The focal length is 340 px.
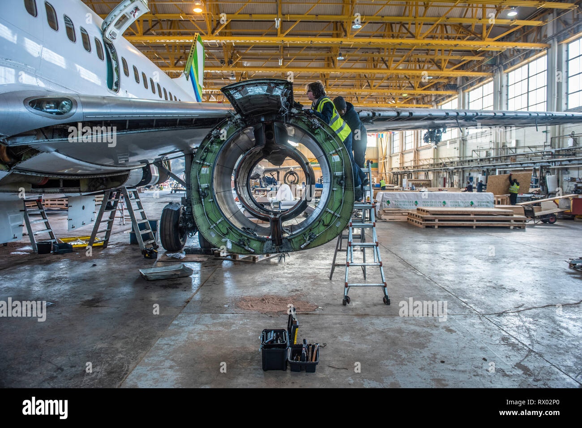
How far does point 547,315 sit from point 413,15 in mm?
16516

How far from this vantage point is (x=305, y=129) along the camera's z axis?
3176 mm

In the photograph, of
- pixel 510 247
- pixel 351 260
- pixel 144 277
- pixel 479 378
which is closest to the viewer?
pixel 479 378

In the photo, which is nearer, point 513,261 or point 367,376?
point 367,376

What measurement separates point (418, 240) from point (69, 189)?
26.3ft

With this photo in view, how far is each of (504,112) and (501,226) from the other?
6.60 m

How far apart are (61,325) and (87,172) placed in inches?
108

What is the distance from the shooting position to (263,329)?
3.33 meters

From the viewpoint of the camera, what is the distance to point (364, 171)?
4.41 metres

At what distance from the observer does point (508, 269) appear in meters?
5.88

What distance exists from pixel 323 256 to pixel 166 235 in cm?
308

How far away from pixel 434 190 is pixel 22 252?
18.8m

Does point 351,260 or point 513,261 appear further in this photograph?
point 513,261

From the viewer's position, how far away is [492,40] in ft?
49.5

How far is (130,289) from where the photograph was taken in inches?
190

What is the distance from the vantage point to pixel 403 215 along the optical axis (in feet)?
46.8

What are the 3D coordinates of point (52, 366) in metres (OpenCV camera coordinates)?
(-1.86, 1.19, 2.69)

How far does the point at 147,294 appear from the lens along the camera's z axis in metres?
4.59

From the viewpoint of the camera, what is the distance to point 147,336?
3252 millimetres

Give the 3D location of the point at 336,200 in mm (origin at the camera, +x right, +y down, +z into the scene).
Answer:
(413, -122, 3135)

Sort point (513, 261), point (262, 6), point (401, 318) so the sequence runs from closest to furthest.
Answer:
point (401, 318) → point (513, 261) → point (262, 6)

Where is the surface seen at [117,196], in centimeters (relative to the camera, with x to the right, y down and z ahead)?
(-417, -43, 829)

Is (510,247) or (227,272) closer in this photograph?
(227,272)
